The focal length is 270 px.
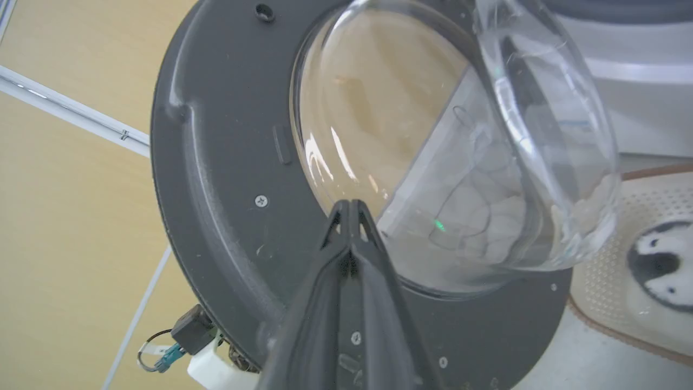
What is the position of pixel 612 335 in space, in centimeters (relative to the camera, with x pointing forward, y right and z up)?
(41.8, 44.5, -23.9)

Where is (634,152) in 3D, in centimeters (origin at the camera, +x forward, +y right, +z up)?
(46.9, 53.7, 7.4)

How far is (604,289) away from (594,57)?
36.5 cm

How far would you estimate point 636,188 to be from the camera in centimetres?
39.5

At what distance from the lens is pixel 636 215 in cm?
41.6

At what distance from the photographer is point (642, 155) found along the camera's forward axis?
18.22 inches

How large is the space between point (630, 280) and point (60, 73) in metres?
1.277

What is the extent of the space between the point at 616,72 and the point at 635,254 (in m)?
0.267

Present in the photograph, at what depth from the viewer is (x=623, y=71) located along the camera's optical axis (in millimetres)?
331

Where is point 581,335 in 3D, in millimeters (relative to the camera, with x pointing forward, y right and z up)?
(458, 425, -258)

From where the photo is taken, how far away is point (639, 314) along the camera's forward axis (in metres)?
0.391

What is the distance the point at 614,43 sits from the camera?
31.2 centimetres

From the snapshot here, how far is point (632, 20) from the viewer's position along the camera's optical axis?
278 mm

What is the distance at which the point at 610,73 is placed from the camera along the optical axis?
0.343 metres

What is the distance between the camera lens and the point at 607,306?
16.45 inches
